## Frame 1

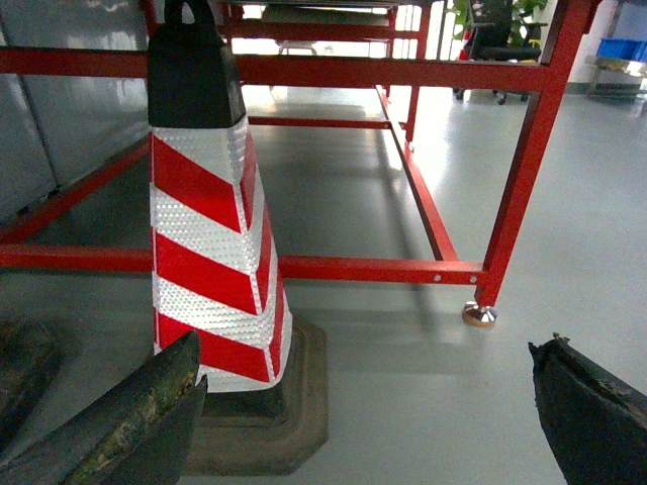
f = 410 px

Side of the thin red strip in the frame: left.
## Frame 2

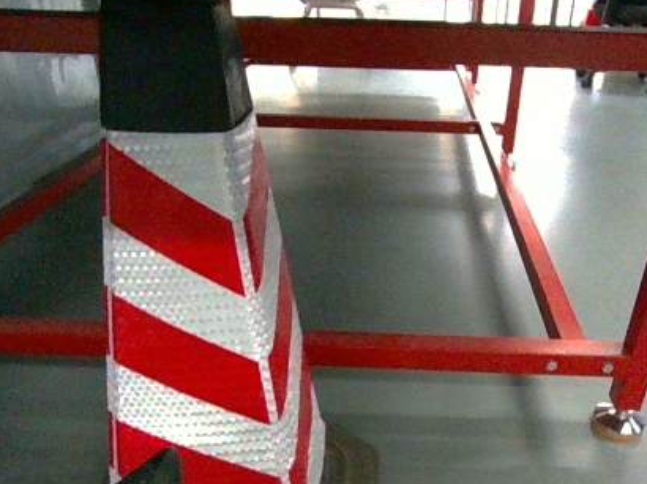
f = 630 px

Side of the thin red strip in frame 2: left.
